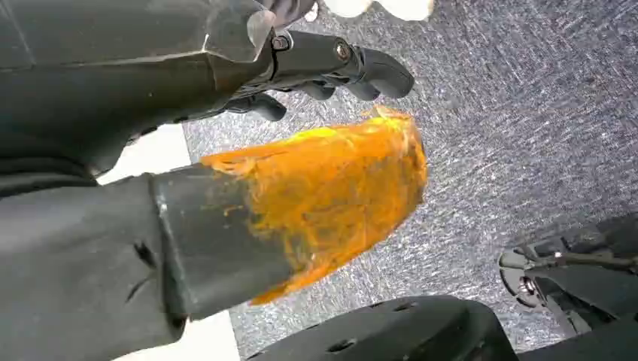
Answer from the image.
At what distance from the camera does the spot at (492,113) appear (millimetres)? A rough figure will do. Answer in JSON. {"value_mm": 434}
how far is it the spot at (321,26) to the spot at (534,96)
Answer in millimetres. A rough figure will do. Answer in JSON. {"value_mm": 410}
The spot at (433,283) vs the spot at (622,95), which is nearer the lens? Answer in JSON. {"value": "spot at (622,95)"}
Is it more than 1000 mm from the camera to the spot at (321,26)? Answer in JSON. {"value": false}
